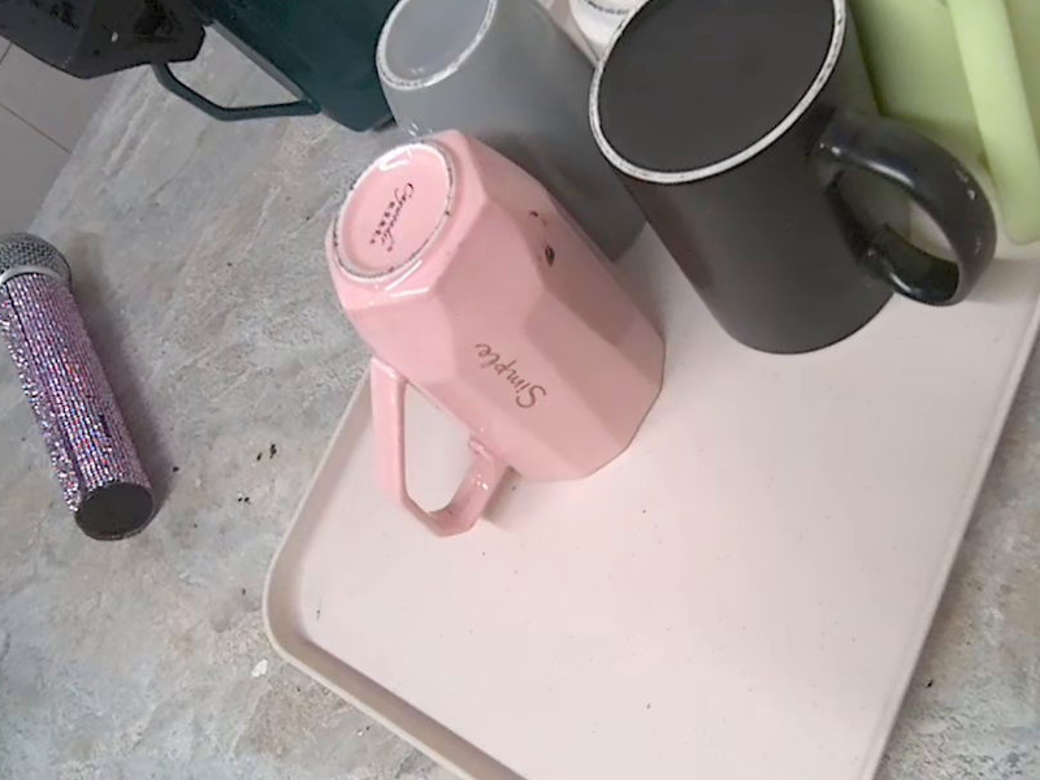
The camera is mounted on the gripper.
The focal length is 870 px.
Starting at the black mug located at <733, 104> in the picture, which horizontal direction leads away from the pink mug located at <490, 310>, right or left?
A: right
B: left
A
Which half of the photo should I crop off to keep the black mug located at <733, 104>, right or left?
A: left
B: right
A
